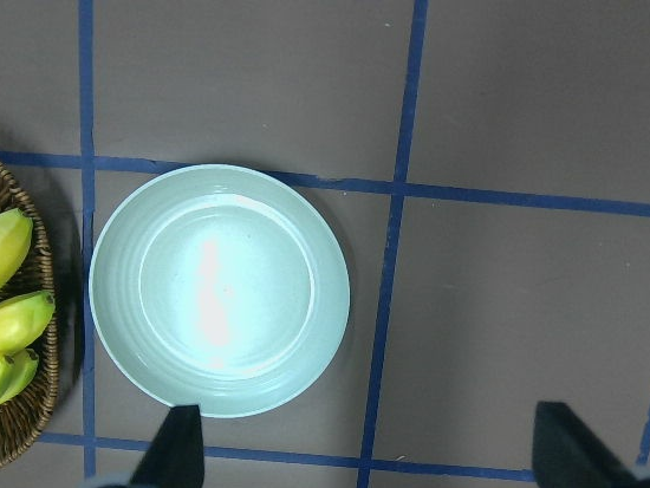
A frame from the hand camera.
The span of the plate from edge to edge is 19.6 cm.
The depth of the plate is 43.5 cm.
